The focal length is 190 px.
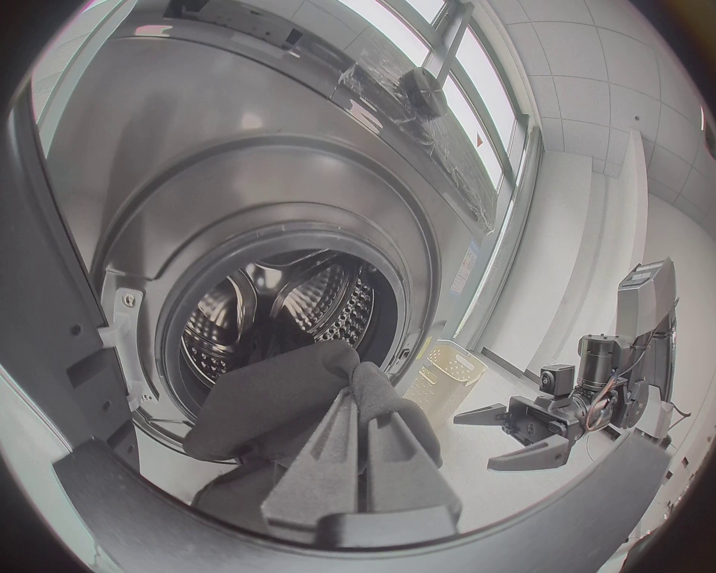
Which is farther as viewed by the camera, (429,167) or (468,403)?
(468,403)

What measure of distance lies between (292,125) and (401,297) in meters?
0.225

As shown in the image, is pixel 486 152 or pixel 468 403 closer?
pixel 468 403

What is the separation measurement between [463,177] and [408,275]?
0.153m

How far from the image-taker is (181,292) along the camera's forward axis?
115mm

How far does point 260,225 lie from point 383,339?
253 mm

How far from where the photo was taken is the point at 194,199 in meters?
0.100

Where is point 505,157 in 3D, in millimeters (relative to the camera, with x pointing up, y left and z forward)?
(1272, -1463, 1390)

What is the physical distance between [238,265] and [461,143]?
0.296m

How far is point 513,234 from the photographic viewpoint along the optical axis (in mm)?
1673

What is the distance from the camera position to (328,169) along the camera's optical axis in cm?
14.1

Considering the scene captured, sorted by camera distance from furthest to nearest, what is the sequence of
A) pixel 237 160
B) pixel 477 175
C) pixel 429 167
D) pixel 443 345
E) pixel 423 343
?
pixel 443 345 > pixel 423 343 > pixel 477 175 > pixel 429 167 > pixel 237 160

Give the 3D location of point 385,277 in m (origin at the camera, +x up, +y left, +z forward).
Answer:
(0.011, -0.034, 0.230)

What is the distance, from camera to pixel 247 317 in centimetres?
42.0

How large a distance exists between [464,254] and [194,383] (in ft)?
1.450

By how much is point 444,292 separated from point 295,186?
0.285 meters

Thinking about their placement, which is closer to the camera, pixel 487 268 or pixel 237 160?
pixel 237 160

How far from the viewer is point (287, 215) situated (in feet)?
0.469

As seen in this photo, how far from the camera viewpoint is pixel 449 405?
2.070 feet

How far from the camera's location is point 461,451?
61.6 centimetres

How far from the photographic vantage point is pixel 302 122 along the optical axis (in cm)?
11.1

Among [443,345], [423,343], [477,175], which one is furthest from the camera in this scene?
[443,345]

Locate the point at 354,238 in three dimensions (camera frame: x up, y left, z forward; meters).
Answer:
(0.046, 0.002, 0.183)
